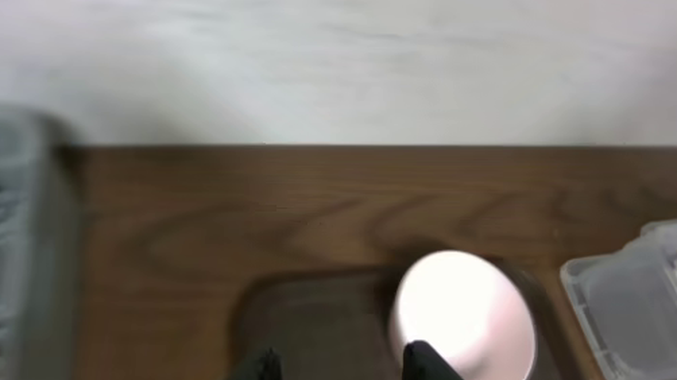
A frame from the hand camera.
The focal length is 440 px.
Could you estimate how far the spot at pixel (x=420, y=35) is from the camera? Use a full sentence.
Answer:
The image puts the spot at pixel (x=420, y=35) at a depth of 0.356 meters.
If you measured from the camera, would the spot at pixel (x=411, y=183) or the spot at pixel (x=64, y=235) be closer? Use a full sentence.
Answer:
Looking at the spot at pixel (x=411, y=183) and the spot at pixel (x=64, y=235), what sits nearer the lens is the spot at pixel (x=64, y=235).
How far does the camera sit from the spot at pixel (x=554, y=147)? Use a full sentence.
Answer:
From the lens, the spot at pixel (x=554, y=147) is about 0.565 meters away.
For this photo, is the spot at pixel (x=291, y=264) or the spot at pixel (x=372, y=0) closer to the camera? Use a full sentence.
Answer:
Between the spot at pixel (x=291, y=264) and the spot at pixel (x=372, y=0), the lens is nearest to the spot at pixel (x=372, y=0).
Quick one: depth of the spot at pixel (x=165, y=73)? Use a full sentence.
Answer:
Looking through the camera, the spot at pixel (x=165, y=73) is about 0.331 meters away.
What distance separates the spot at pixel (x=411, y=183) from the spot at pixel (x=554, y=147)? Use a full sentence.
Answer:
The Euclidean distance from the spot at pixel (x=411, y=183) to the spot at pixel (x=554, y=147) measures 0.230 meters.
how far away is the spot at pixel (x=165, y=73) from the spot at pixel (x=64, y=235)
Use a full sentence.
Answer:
The vector from the spot at pixel (x=64, y=235) to the spot at pixel (x=165, y=73) has a length of 0.138 meters.
